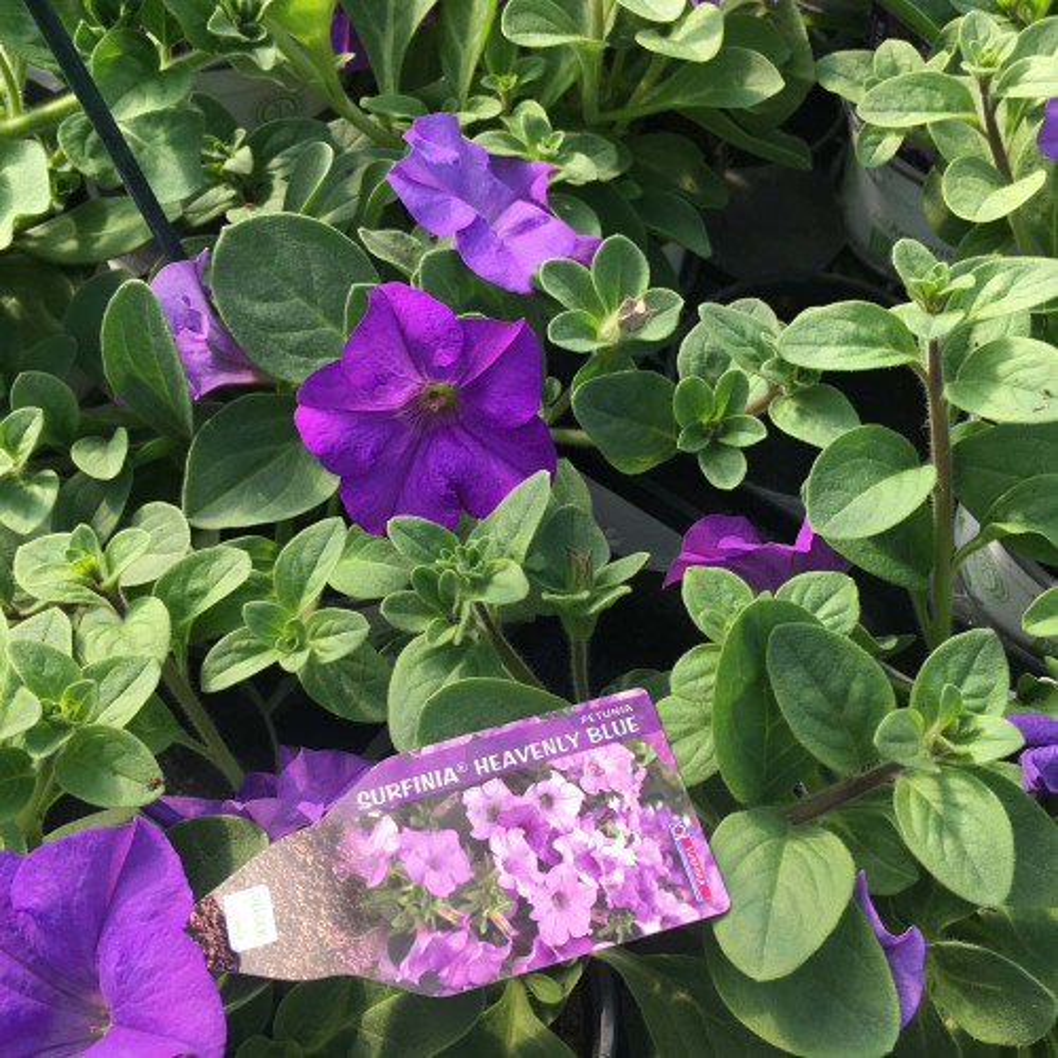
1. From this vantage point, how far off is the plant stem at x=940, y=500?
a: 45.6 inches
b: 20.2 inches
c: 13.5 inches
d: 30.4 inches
b
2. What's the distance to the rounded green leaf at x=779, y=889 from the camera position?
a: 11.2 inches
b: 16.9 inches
b
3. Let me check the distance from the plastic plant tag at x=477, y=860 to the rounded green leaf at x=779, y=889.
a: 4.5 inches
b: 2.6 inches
b
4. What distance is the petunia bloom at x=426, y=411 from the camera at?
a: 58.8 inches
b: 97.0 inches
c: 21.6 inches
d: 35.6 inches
c
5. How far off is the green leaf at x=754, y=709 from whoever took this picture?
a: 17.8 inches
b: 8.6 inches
a
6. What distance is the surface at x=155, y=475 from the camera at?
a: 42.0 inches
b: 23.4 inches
b
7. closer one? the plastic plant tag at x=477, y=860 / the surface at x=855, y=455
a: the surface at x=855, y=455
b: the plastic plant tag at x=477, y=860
b
